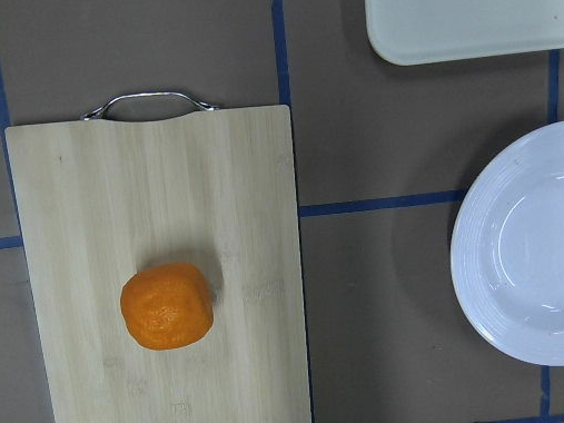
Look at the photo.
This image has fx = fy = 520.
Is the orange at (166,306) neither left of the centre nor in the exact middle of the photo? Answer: no
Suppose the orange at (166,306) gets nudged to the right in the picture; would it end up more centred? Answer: yes
